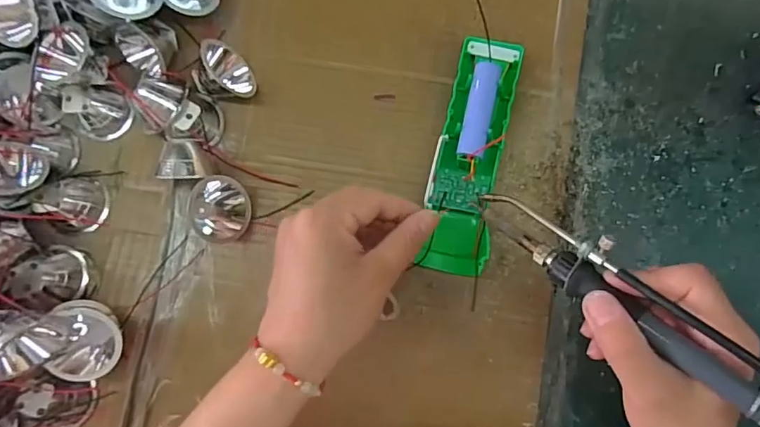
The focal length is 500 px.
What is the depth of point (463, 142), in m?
0.319
